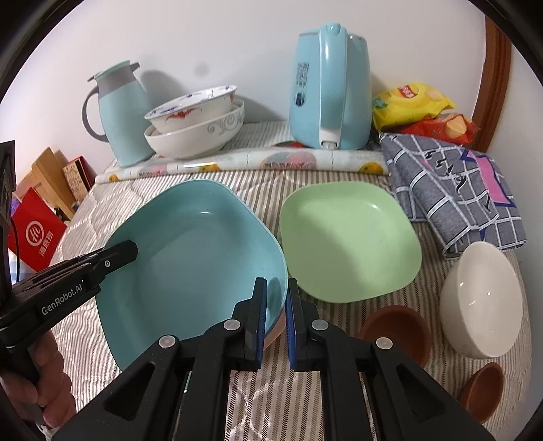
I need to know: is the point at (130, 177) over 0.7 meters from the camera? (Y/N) N.
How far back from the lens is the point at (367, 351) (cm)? 6.3 centimeters.
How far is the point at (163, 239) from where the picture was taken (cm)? 16.6 centimeters.
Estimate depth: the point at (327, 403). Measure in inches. 1.7 inches.
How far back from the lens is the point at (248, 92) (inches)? 15.0 inches.
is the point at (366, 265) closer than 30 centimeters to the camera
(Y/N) Y.
